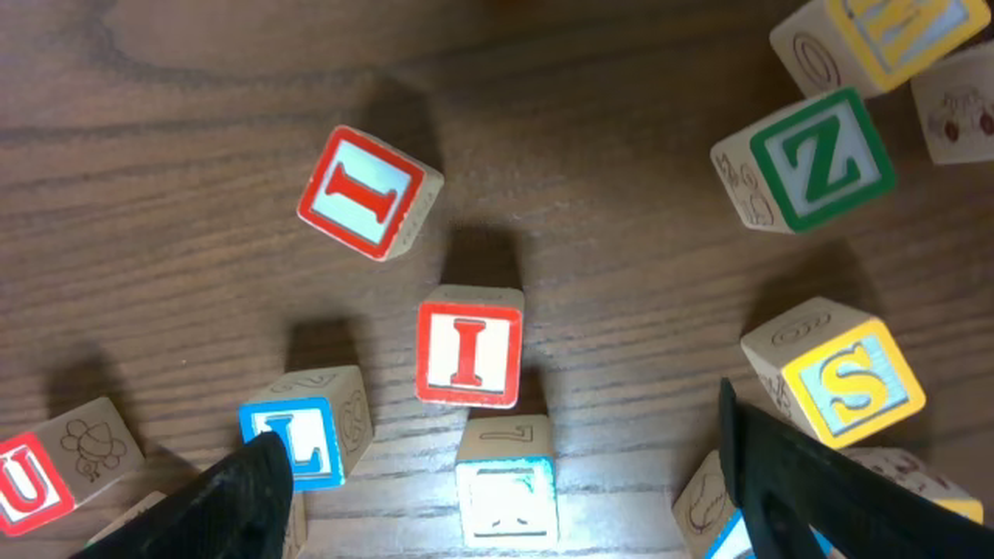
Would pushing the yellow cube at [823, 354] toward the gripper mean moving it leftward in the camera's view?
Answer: yes
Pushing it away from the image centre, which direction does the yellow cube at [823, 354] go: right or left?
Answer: right
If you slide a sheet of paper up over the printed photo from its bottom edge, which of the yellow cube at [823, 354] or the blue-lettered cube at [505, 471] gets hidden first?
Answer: the blue-lettered cube
